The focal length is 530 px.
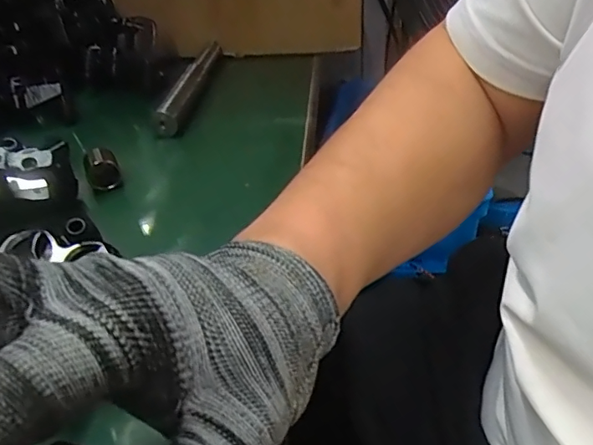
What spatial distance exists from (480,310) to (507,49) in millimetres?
210

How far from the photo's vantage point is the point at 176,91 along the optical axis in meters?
0.482

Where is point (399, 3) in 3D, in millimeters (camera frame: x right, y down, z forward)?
(261, -555, 1343)

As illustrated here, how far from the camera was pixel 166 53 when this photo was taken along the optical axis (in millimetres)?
592

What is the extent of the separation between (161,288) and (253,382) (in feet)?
0.131

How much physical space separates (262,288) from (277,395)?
3.5 centimetres

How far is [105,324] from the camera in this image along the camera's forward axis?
0.138 m

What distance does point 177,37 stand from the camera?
0.623 meters

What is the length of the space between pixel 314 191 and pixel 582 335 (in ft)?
0.413

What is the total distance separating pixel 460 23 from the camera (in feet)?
1.005

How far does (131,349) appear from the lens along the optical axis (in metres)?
0.140

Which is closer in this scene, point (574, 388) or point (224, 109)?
point (574, 388)

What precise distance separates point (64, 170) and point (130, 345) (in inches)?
9.71

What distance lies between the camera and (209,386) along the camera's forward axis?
0.155 meters

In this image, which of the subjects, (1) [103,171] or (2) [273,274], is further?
(1) [103,171]

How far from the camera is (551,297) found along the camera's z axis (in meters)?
0.222

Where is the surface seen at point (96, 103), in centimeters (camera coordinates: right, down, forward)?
(-20.2, -12.0, 53.2)

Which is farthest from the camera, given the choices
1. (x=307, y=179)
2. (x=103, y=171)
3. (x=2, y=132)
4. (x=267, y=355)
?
(x=2, y=132)

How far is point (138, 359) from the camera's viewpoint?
0.463 ft

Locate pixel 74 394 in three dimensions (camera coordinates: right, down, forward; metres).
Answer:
(-0.054, 0.041, 0.127)

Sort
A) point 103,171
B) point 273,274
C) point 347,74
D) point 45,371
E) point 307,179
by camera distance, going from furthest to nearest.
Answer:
1. point 347,74
2. point 103,171
3. point 307,179
4. point 273,274
5. point 45,371

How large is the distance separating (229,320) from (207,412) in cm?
2.7
